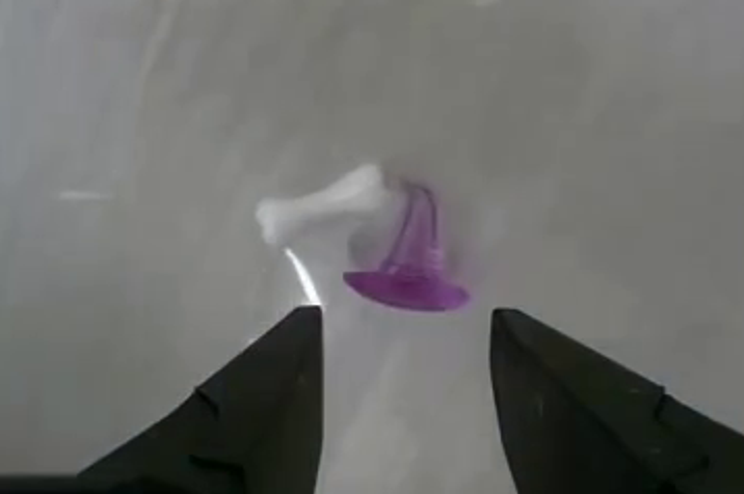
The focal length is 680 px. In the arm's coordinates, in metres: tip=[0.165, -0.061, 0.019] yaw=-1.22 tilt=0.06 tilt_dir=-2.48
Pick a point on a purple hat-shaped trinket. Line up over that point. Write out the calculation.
Purple hat-shaped trinket: at (404, 264)
Spot straight below the gripper: (399, 271)
Error right in the image ~ 0.001 m
Error up in the image ~ 0.001 m
Image right, in the arm's axes = (cos(yaw), sin(yaw)) = (cos(-1.22), sin(-1.22)) = (0.344, -0.939)
Image up, in the arm's axes = (-sin(yaw), cos(yaw)) = (0.939, 0.344)
Move = error right * image right + error up * image up = 0.001 * (0.344, -0.939) + 0.001 * (0.939, 0.344) = (0.001, -0.001) m
New position = tip + move = (0.165, -0.061) + (0.001, -0.001) = (0.166, -0.062) m
Length of the move = sqrt(0.001**2 + (-0.001)**2) = 0.001 m
Lined up already (within 0.02 m)? 0.001 < 0.02, so yes
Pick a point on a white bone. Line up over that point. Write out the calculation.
White bone: at (316, 212)
Spot straight below the gripper: (399, 271)
Error right in the image ~ -0.015 m
Error up in the image ~ 0.012 m
Image right, in the arm's axes = (cos(yaw), sin(yaw)) = (cos(-1.22), sin(-1.22)) = (0.344, -0.939)
Image up, in the arm's axes = (-sin(yaw), cos(yaw)) = (0.939, 0.344)
Move = error right * image right + error up * image up = -0.015 * (0.344, -0.939) + 0.012 * (0.939, 0.344) = (0.006, 0.018) m
New position = tip + move = (0.165, -0.061) + (0.006, 0.018) = (0.171, -0.043) m
Length of the move = sqrt(0.006**2 + 0.018**2) = 0.019 m
Lined up already (within 0.02 m)? 0.019 < 0.02, so yes
